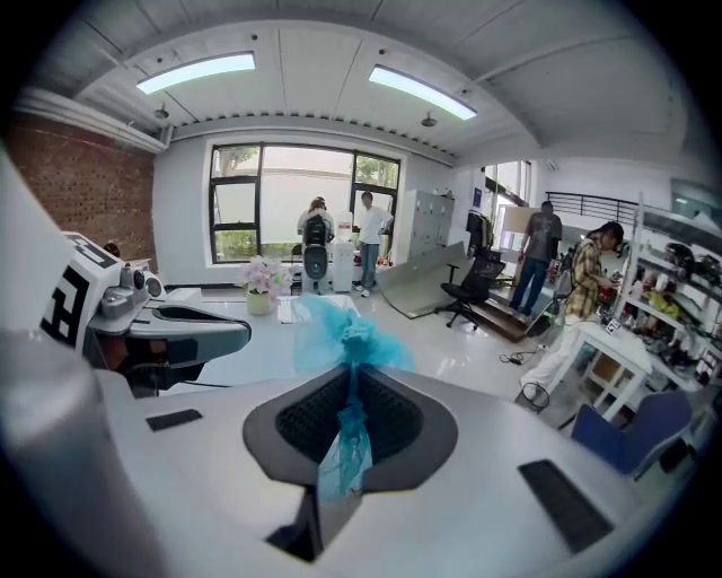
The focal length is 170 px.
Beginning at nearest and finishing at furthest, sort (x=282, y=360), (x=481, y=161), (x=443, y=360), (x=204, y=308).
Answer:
(x=282, y=360) < (x=204, y=308) < (x=443, y=360) < (x=481, y=161)

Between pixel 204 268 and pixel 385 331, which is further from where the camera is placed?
pixel 204 268

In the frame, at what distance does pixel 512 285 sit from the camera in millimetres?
3286

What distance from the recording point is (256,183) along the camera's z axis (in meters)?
2.48

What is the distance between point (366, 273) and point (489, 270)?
1.92m

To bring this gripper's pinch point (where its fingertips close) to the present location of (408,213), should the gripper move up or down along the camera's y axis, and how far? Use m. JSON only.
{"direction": "up", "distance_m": 1.274}

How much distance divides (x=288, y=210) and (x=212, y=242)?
5.077 feet

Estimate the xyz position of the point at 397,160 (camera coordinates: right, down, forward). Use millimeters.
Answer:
(829, -2474, 3002)

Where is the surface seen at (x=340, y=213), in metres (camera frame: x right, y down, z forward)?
(-0.267, -1.081, 2.586)

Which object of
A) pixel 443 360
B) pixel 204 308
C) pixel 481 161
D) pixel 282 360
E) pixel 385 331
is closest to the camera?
pixel 282 360

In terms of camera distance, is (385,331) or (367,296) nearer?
(385,331)

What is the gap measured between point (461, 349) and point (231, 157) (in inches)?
177.62

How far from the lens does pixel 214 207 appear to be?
7.868 feet

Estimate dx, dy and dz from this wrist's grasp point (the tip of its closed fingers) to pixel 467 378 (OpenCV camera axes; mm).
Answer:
(982, 798, 1125)

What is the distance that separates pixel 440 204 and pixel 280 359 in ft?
11.18

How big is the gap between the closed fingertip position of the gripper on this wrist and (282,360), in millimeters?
355

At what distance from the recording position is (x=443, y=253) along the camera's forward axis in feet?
9.93

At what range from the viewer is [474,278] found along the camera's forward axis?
7.092 feet

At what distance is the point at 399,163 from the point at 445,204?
125.3 centimetres

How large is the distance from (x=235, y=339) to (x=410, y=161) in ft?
12.42

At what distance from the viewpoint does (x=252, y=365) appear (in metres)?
0.35

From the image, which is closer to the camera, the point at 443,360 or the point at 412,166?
the point at 443,360

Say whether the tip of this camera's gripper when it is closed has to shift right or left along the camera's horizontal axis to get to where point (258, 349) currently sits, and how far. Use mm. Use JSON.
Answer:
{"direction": "left", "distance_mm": 255}

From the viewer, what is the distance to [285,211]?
111.35 inches

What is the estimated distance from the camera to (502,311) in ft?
6.94

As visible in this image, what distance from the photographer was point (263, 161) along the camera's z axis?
241.1 cm

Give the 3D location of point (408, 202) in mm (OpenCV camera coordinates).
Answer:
(933, -1431, 2834)
